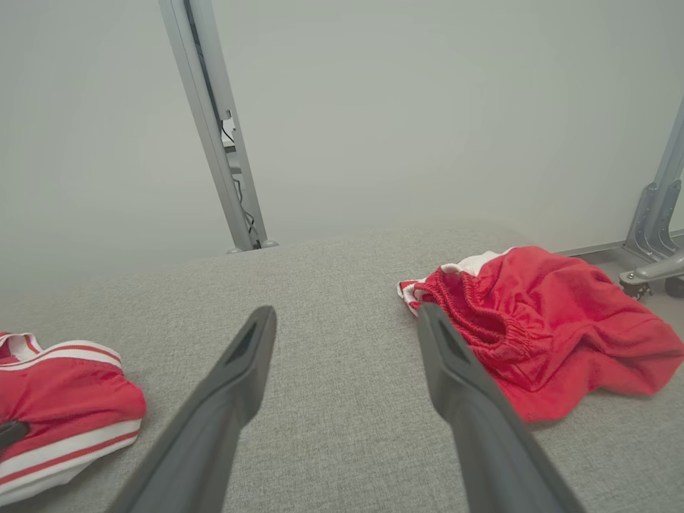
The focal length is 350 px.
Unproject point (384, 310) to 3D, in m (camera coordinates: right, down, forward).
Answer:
(0.037, 0.048, 0.308)

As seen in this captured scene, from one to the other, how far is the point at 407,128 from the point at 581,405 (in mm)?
605

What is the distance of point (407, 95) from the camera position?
2.240 feet

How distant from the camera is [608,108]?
2.451 feet

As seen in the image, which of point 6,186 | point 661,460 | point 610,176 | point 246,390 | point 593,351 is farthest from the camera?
point 610,176

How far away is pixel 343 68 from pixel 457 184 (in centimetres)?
33.2

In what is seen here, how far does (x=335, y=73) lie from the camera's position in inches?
25.52

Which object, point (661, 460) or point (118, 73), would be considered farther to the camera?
point (118, 73)

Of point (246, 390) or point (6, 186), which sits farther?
point (6, 186)

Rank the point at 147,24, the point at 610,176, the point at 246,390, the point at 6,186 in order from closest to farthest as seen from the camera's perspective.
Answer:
the point at 246,390 < the point at 147,24 < the point at 6,186 < the point at 610,176

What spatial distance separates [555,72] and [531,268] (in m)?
0.621

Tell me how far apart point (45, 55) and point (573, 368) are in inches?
31.54

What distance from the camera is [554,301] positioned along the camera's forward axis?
247 millimetres

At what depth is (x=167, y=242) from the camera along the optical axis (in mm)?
725

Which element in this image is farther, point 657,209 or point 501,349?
point 657,209

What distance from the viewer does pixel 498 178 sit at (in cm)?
78.8

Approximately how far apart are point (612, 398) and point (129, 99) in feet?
2.463

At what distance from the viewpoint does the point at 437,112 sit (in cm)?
70.4

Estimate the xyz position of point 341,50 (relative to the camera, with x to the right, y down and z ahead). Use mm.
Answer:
(-1, -354, 633)

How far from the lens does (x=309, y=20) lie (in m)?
0.607

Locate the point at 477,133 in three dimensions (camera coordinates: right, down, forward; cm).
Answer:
(27.3, -24.8, 73.4)

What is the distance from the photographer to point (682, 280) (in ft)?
2.550
